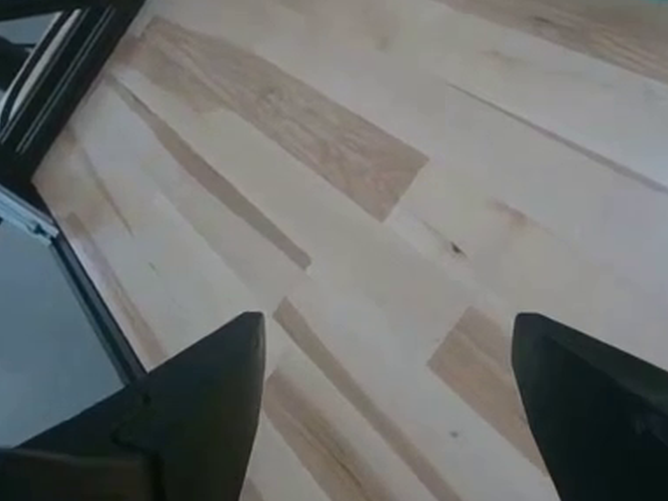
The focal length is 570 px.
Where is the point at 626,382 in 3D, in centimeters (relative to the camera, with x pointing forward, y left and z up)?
(7.5, -3.8, -1.7)

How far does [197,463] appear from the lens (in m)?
0.070

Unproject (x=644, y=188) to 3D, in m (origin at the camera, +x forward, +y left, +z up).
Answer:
(0.259, -0.142, 0.029)

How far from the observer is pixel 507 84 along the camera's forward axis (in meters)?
0.314

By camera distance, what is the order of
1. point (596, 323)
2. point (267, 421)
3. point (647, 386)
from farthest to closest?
point (267, 421), point (596, 323), point (647, 386)

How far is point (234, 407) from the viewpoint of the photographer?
8.4 centimetres

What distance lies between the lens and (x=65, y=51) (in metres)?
0.594

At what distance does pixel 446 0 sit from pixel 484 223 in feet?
0.510

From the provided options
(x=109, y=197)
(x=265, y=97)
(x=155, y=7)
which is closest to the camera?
(x=265, y=97)

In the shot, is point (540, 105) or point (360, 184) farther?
point (360, 184)

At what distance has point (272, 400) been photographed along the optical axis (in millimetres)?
341

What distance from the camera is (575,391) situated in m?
0.083

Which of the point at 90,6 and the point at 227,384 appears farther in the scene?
the point at 90,6

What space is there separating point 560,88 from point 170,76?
346 millimetres

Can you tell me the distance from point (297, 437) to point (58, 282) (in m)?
0.317

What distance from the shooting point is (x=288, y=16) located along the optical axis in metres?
0.438

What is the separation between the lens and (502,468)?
10.18 inches

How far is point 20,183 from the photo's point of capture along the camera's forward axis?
1.907ft

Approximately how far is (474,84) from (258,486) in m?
0.261

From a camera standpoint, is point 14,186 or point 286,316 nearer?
point 286,316

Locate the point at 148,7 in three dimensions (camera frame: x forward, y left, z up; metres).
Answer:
(0.569, 0.188, 0.246)

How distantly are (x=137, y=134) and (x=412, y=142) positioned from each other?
0.928ft

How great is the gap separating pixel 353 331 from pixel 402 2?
22.1 centimetres
